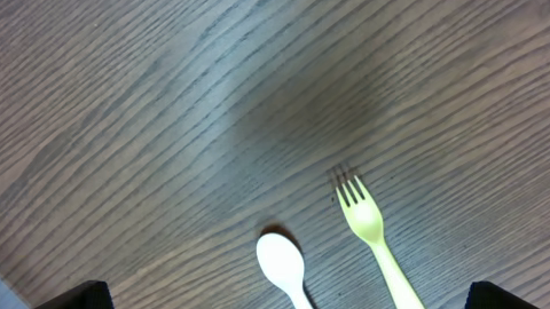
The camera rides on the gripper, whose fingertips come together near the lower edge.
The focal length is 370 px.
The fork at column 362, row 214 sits 7.7 inches from the gripper's fingertips.
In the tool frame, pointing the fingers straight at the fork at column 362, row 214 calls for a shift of 2.3 inches to the right and 3.1 inches down.
